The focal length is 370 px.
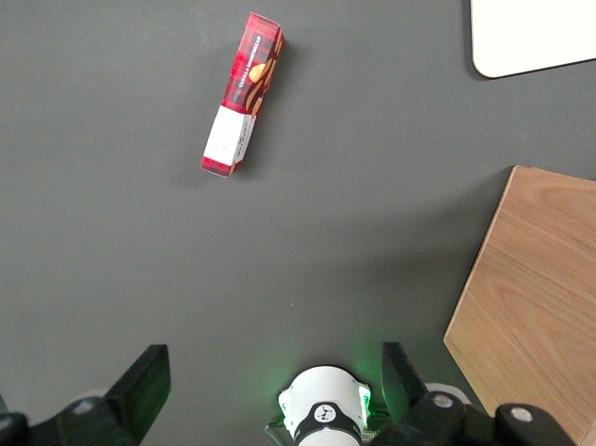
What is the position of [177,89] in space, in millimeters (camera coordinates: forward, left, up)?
(577, 190, 210)

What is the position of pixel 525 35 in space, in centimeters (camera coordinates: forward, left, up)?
(54.9, -34.3, 28.3)

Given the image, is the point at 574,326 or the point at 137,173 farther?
the point at 137,173

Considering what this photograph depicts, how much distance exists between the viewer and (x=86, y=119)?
591mm

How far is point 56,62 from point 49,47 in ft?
0.072

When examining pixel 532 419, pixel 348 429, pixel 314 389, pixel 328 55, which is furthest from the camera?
pixel 314 389

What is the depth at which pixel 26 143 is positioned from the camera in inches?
23.73

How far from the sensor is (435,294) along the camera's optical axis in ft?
2.206

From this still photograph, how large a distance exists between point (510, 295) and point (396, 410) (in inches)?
19.44

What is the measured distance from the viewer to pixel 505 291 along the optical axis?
54.4 cm

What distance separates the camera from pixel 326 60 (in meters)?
0.564

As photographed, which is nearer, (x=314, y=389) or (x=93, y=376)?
(x=314, y=389)

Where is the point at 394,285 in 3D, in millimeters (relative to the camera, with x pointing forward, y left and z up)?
(668, -178, -115)

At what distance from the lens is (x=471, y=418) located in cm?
10.0

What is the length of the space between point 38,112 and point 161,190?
0.738ft

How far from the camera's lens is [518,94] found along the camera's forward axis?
57.5cm

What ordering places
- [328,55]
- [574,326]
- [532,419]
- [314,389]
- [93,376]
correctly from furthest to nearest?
1. [93,376]
2. [314,389]
3. [328,55]
4. [574,326]
5. [532,419]

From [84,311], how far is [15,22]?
489 mm

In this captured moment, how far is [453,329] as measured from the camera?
659mm

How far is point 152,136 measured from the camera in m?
0.598

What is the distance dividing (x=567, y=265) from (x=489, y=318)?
159 millimetres

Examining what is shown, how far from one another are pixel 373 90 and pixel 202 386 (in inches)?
25.34

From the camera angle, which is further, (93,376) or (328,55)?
(93,376)
